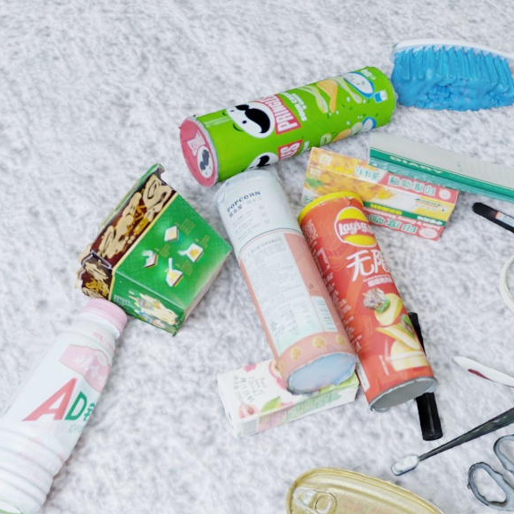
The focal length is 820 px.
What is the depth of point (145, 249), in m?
0.72
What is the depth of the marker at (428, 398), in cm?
80.7
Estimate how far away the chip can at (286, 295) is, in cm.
75.9
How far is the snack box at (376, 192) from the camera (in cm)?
85.8
